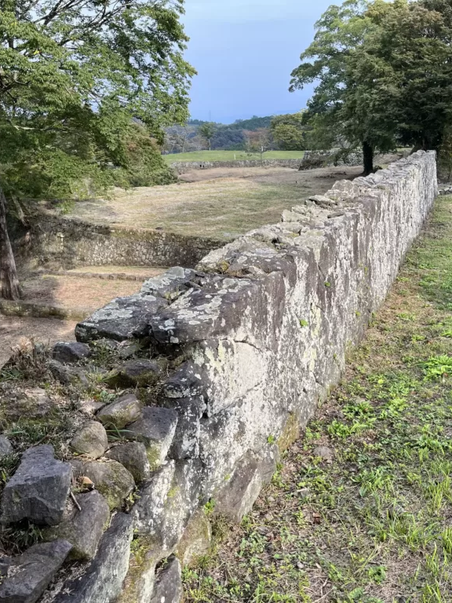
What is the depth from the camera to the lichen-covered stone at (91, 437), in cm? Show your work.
Edge pixels: (69, 443), (108, 443)
Real size across the view ~ 15.9 cm
Apparent size = 108 - 69 = 39 px
Focal length ~ 510 px
Distance from the camera = focal length * real size / apparent size = 510 * 15.9 / 39 = 207.9 cm
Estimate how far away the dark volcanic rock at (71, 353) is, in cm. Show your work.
Edge pixels: (51, 352), (90, 352)
Real size across the view ~ 20.6 cm
Apparent size = 90 - 51 = 39 px
Distance from the camera = focal length * real size / apparent size = 510 * 20.6 / 39 = 269.4 cm
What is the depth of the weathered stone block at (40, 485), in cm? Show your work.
Edge pixels: (41, 444), (41, 525)
Real size across the view ~ 27.1 cm
Apparent size = 525 - 444 = 81 px
Distance from the camera = focal length * real size / apparent size = 510 * 27.1 / 81 = 170.6 cm
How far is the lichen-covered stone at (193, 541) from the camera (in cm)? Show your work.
Edge pixels: (206, 513), (181, 565)
Real size across the view ~ 29.6 cm
Apparent size = sqrt((206 - 181)**2 + (565 - 513)**2) = 58 px
Distance from the camera = focal length * real size / apparent size = 510 * 29.6 / 58 = 260.3 cm
